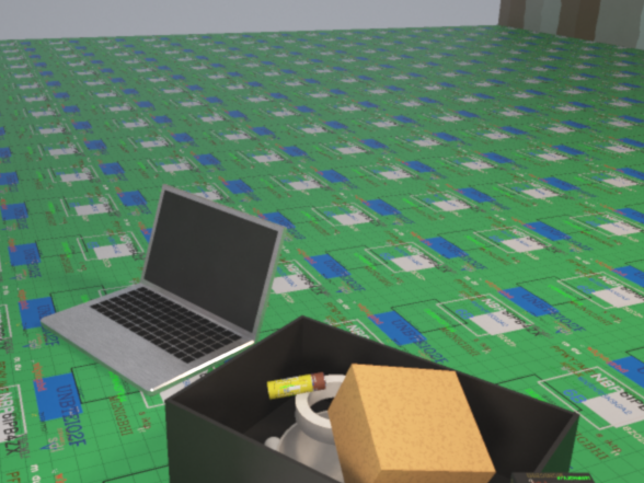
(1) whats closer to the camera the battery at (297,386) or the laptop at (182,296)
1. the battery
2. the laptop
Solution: 1
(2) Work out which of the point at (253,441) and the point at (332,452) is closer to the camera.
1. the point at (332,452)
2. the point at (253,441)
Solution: 2
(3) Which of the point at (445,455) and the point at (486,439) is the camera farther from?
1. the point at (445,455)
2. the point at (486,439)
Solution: 2
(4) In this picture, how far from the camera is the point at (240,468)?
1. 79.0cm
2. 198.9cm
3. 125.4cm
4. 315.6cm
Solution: 1
